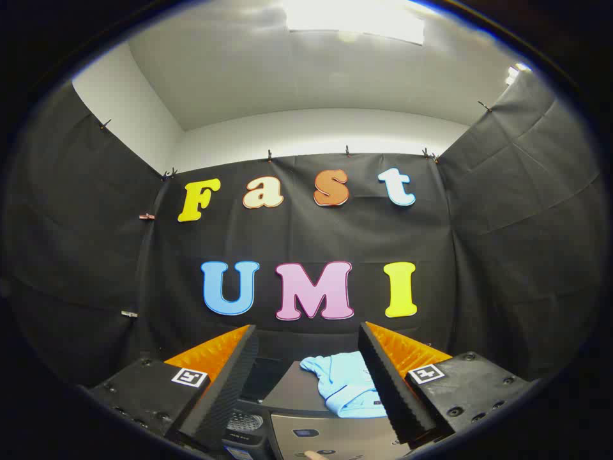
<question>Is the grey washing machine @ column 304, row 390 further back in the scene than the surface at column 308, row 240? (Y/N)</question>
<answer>N.</answer>
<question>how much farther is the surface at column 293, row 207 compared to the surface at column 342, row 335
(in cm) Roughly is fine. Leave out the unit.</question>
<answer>30</answer>
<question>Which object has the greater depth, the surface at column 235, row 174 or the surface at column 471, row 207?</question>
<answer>surface at column 235, row 174</answer>
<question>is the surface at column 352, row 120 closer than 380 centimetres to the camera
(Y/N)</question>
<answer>Y.</answer>
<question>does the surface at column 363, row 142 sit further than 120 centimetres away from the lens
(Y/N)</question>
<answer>Y.</answer>
